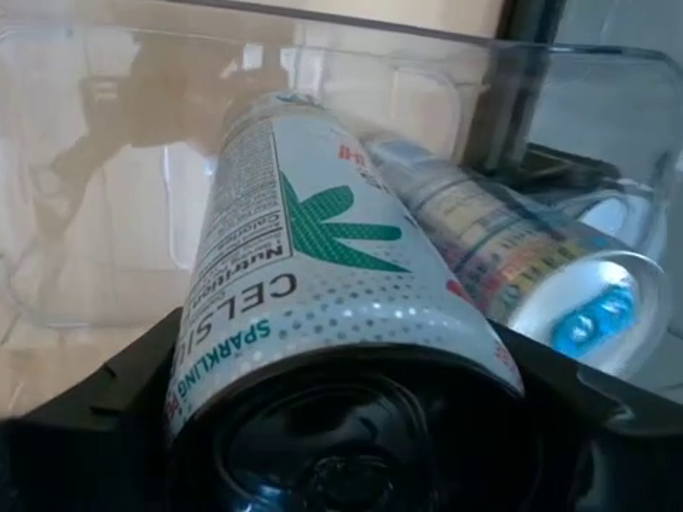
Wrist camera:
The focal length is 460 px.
how far is the hand from the tall white can at (309, 270) at the finger tips
No need to be exact.
=> 4 centimeters
